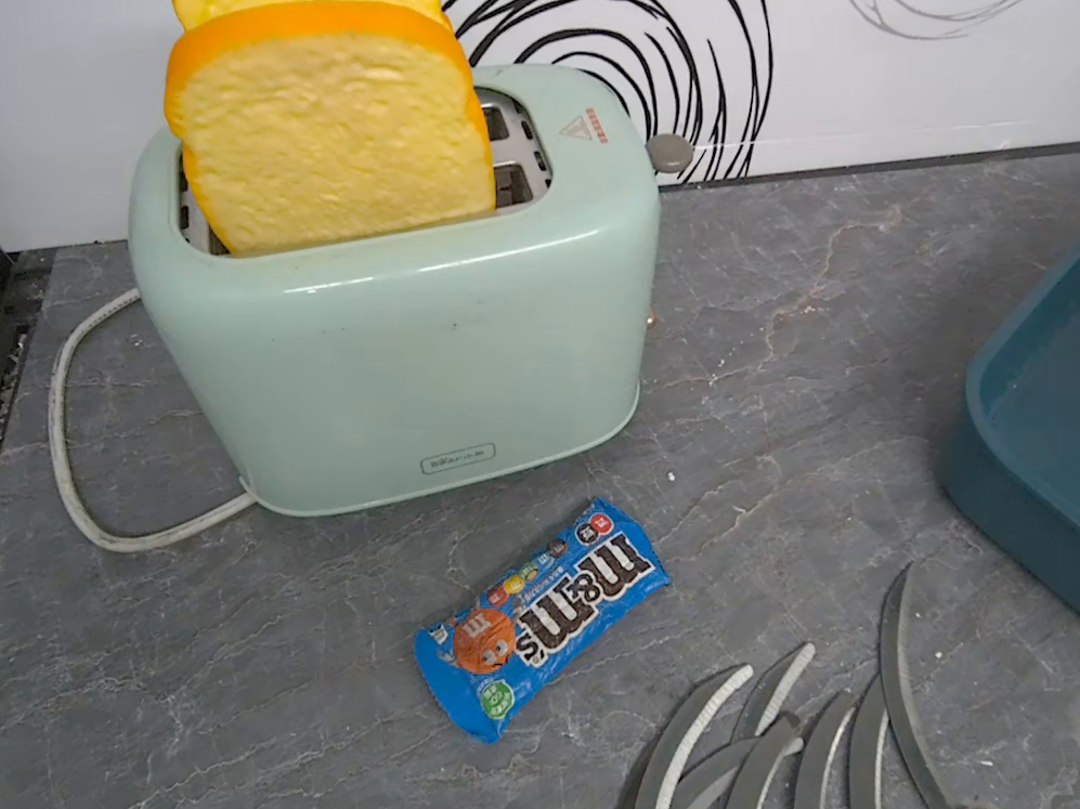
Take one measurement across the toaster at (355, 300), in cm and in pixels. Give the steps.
Physical span ≈ 20.4 cm
Endpoints: (163, 338), (655, 242)
Span in pixels = √((655 − 163)² + (338 − 242)²) = 501 px
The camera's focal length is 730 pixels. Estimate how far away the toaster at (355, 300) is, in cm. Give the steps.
Distance from the camera = focal length × physical span / span in pixels = 730 × 20.4 / 501 = 29.7 cm
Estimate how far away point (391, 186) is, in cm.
27.9
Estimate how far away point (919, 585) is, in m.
0.40
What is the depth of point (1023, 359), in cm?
46.4
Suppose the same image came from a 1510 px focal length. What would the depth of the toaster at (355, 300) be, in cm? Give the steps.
Distance from the camera = focal length × physical span / span in pixels = 1510 × 20.4 / 501 = 61.5 cm
